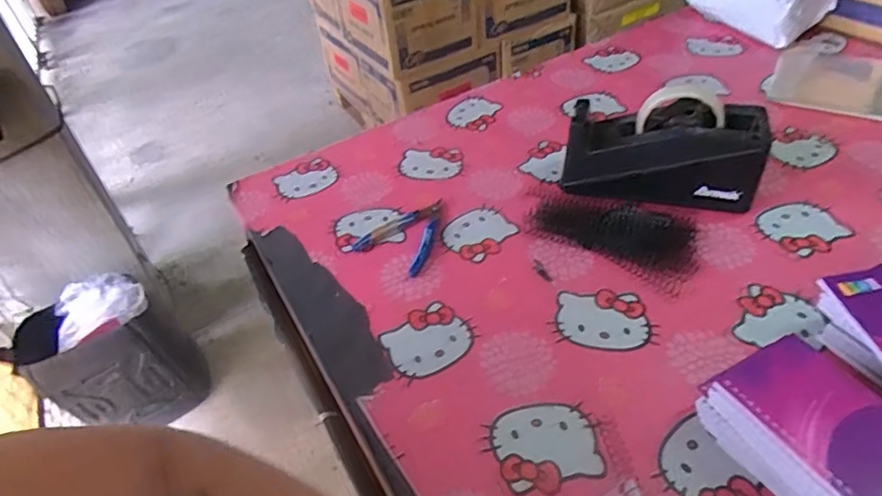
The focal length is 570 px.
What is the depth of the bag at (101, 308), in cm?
129.7
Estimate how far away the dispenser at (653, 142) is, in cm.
62.0
